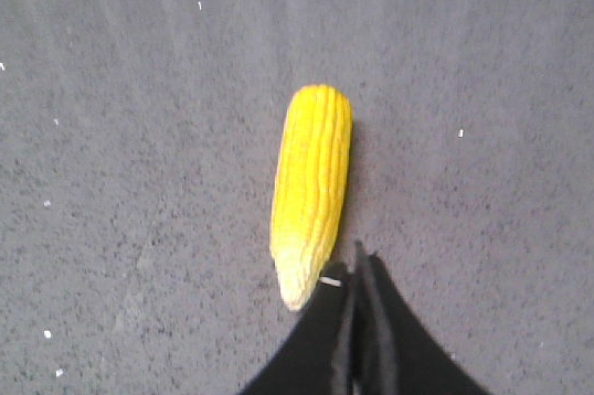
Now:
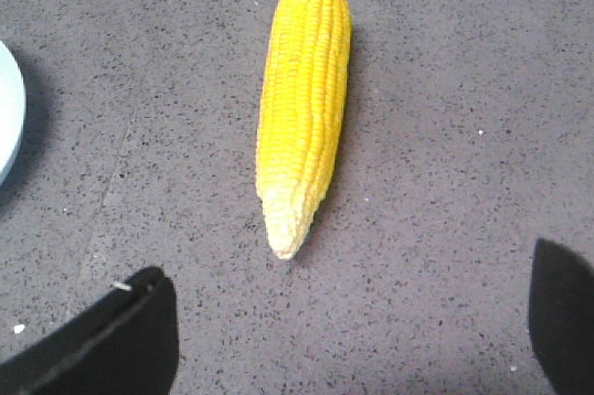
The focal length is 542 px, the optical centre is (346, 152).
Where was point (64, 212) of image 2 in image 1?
[103, 274]
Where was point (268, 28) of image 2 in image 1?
[282, 121]
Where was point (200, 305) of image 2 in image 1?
[219, 353]
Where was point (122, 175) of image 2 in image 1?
[153, 243]
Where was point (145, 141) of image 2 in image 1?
[174, 215]
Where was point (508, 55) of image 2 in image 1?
[486, 145]
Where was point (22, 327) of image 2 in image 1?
[62, 371]
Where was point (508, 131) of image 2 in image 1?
[487, 207]
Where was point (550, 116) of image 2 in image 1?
[523, 194]
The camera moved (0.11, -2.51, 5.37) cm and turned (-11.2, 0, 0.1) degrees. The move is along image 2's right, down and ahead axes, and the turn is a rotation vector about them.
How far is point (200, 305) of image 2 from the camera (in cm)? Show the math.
Same point in image 1: (219, 353)
Lens distortion: small
With the camera's turn undone = (219, 353) rotated by (11.2, 0, -0.1) degrees = (226, 239)
Parallax in y = 239 - 305 = -66 px
Pixels from centre = 239 - 152 = 87 px
Depth = (focal length × move down - pixels from centre × move ahead) / parallax = (542 × (-2.51) - 87 × 5.37) / (-66) = (-1360.42 - 467.19) / (-66) = -1827.61 / (-66) = 27.7 cm
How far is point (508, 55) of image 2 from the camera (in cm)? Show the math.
Same point in image 1: (486, 145)
Lens distortion: small
With the camera's turn undone = (486, 145) rotated by (11.2, 0, -0.1) degrees = (489, 37)
Parallax in x = 489 - 508 = -19 px
Pixels from centre = 489 - 346 = 143 px
Depth = (focal length × move right - pixels from centre × move ahead) / parallax = (542 × 0.11 - 143 × 5.37) / (-19) = (59.62 - 767.91) / (-19) = -708.29 / (-19) = 37.3 cm
